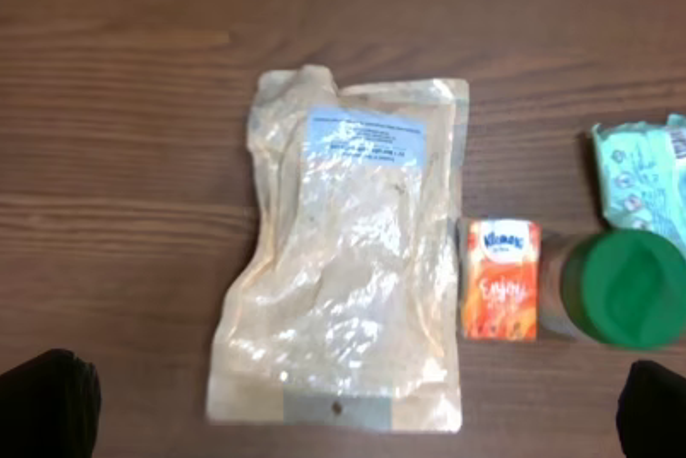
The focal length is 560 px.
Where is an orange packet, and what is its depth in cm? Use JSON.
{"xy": [500, 253], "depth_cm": 34.7}
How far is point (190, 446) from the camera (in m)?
0.345
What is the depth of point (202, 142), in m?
0.374
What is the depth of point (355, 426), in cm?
33.4
